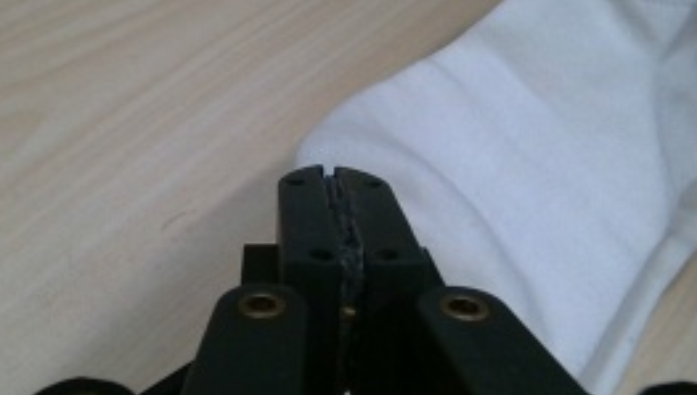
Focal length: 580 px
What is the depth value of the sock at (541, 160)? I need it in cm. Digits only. 20.1
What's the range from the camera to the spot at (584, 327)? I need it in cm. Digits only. 17.6
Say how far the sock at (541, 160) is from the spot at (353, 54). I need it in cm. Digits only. 8.0
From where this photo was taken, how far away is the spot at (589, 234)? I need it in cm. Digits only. 19.3
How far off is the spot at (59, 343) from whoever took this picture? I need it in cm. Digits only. 14.5
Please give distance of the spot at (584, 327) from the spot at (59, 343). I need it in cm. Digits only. 14.8
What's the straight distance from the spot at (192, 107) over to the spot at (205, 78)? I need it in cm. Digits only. 1.4
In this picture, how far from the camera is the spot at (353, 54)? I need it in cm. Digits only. 22.6
